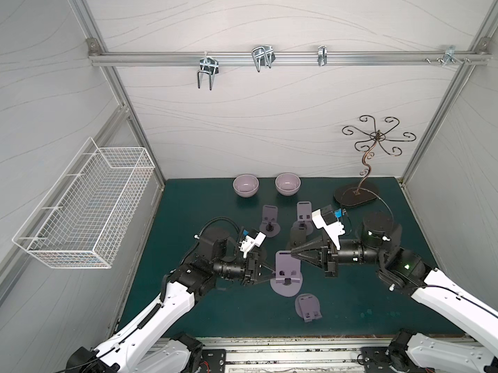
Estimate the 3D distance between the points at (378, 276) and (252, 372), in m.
0.491
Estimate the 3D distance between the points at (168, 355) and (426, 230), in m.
1.083
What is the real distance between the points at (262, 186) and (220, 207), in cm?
25.8
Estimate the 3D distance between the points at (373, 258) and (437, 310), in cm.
14.4
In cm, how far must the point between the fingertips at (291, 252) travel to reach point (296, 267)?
4.2
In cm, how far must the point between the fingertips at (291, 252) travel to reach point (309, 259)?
4.5
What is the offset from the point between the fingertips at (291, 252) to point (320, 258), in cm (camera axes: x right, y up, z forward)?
6.3, -1.1, -1.7
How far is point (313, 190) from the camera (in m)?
1.175
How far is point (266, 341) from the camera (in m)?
0.814
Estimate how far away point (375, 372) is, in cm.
74.5
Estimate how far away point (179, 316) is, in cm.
53.0
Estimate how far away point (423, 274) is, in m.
0.493
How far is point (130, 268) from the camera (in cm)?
100.2
